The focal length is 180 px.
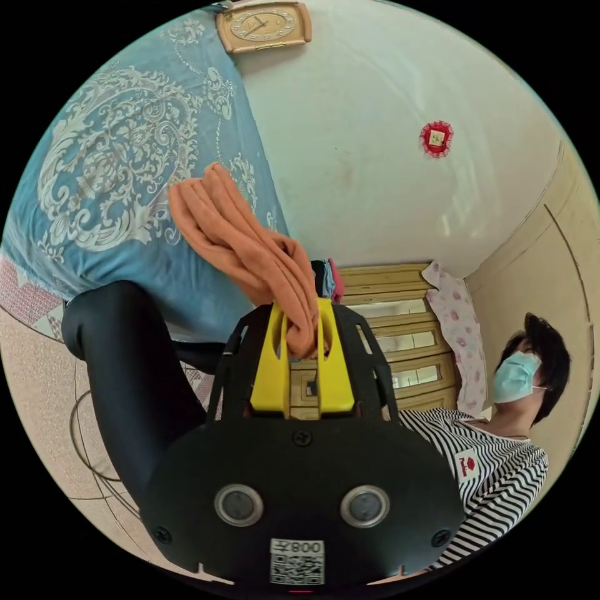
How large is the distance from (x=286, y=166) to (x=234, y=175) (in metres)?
0.796

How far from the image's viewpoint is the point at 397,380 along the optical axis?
2.030 metres

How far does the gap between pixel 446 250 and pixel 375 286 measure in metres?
1.414

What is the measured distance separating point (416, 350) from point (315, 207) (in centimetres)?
226.1

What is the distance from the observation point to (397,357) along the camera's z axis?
2142 mm

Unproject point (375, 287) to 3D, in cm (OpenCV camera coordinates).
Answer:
(109.8, -27.4, 245.7)

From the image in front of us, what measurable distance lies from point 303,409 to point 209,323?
1946 millimetres

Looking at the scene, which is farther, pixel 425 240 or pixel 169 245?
pixel 425 240

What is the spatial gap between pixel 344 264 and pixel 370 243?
56.8 cm

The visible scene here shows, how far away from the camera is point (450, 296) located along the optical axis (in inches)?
87.43

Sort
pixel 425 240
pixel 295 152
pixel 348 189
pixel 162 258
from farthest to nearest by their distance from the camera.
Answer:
1. pixel 425 240
2. pixel 348 189
3. pixel 295 152
4. pixel 162 258

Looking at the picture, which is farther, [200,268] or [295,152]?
[295,152]

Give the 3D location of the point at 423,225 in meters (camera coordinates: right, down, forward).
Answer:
(1.535, -1.021, 1.763)

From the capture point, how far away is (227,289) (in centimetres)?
57.5

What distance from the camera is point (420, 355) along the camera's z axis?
2101 mm

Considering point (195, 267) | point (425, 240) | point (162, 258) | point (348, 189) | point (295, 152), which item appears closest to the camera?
point (162, 258)

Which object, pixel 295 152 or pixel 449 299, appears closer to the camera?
pixel 295 152

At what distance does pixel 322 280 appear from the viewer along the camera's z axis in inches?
77.41

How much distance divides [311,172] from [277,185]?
331 millimetres

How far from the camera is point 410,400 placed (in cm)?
192.5

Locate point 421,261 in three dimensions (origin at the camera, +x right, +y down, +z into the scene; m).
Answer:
(2.019, -0.754, 2.503)

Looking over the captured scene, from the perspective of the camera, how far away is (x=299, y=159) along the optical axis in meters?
1.122

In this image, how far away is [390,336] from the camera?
2.243 m
